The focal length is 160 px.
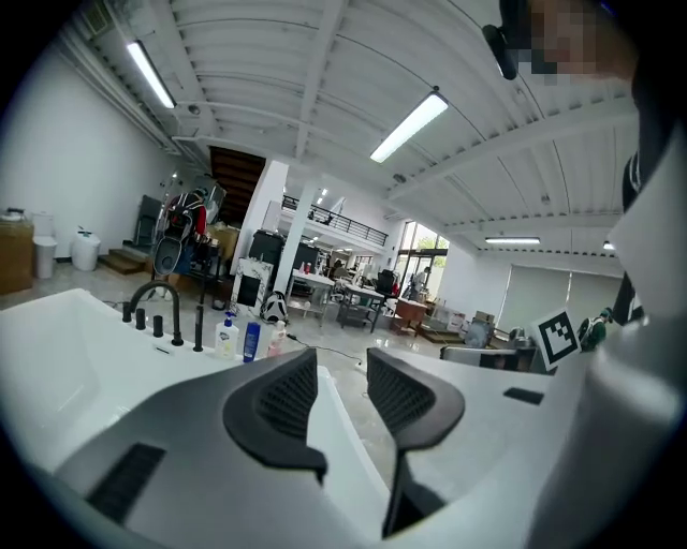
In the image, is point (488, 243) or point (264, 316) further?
point (488, 243)

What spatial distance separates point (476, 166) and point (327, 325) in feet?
11.35

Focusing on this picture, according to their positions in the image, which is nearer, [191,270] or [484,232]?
[191,270]

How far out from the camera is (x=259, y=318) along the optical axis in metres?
2.20

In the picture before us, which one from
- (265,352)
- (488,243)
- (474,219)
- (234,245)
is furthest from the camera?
(488,243)

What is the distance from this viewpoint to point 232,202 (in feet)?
11.78

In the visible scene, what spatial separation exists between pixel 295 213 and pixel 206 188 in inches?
69.79

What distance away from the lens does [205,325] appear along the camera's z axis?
1496mm

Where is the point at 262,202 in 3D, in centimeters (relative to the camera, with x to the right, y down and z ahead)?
(-163.8, -142.4, 296.7)

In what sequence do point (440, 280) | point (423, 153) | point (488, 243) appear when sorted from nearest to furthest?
point (423, 153) < point (488, 243) < point (440, 280)

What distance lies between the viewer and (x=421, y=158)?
1961 millimetres

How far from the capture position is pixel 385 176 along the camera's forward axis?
2.73 meters

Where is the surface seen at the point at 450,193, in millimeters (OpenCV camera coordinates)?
(1986, -1446, 2499)

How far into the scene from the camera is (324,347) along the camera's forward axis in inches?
78.96

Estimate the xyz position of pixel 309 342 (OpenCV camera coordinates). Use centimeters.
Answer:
(-44.3, 95.8, 205.0)

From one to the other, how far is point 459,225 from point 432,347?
9.780ft

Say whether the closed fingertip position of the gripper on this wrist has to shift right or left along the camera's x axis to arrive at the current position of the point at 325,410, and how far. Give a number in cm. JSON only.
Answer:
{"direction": "left", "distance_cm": 6.7}

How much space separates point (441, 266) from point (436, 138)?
16.883 ft

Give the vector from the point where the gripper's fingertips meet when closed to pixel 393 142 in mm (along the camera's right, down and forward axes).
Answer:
(554, -1493, 1359)

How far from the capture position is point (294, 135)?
2.10 m

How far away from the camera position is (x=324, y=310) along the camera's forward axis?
2723 mm

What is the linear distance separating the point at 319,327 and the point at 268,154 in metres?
3.19

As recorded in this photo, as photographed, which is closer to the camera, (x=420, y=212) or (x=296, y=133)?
(x=296, y=133)

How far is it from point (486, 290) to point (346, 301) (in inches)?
179.23

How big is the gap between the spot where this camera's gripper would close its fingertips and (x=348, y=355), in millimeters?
2150

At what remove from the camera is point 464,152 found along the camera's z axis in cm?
148.5

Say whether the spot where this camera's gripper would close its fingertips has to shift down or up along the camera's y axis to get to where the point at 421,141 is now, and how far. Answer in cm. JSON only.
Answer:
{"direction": "up", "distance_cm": 175.4}
